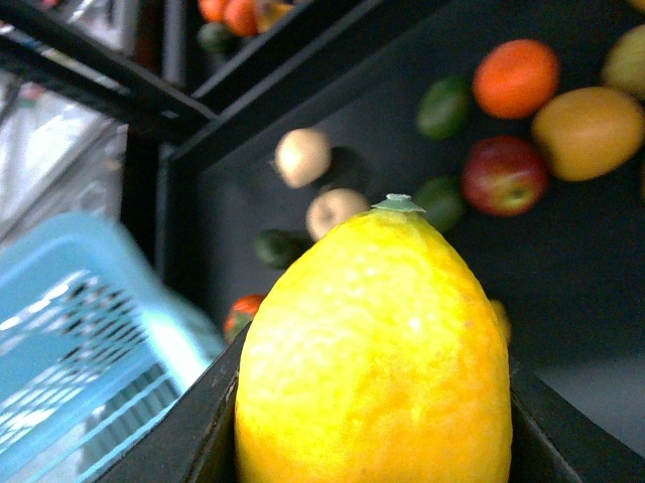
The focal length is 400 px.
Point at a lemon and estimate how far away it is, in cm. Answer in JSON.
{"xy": [375, 352], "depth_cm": 6.2}
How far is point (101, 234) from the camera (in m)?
0.250
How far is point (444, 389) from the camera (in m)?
0.062
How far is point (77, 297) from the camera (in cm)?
28.3
